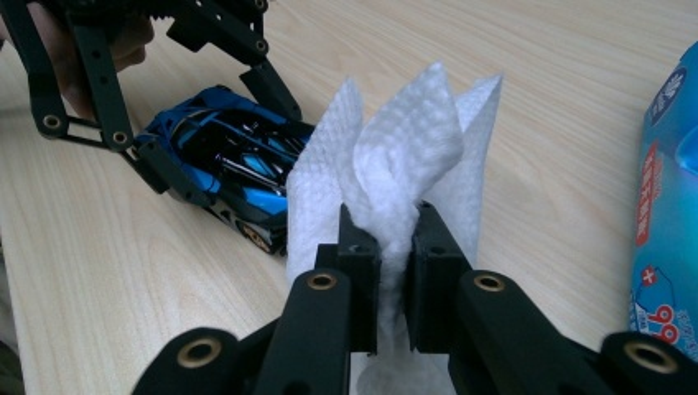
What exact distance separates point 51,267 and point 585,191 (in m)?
0.281

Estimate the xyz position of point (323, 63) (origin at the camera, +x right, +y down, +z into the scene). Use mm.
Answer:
(-20, -106, 282)

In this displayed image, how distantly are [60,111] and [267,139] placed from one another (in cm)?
8.3

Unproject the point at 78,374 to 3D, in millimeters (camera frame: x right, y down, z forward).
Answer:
(-115, 75, 151)

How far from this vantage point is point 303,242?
10.9 cm

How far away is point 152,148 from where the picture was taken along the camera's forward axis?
156mm

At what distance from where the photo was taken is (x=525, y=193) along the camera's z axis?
0.620 feet

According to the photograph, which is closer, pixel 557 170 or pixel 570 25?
pixel 557 170

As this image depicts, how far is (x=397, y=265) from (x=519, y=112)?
0.187 m

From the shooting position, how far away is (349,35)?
1.000 ft

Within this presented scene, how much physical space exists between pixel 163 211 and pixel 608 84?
0.293m

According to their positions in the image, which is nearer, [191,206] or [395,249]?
[395,249]

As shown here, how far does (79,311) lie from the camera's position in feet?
0.551

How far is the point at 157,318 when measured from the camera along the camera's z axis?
0.535ft

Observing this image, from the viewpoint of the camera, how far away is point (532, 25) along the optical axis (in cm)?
29.2

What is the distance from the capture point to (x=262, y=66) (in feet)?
0.629

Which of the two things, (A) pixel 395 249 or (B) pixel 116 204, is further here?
(B) pixel 116 204

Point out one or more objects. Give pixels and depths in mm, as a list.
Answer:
- car (239, 168): 169 mm
- crumpled white wet wipe (404, 148): 94 mm
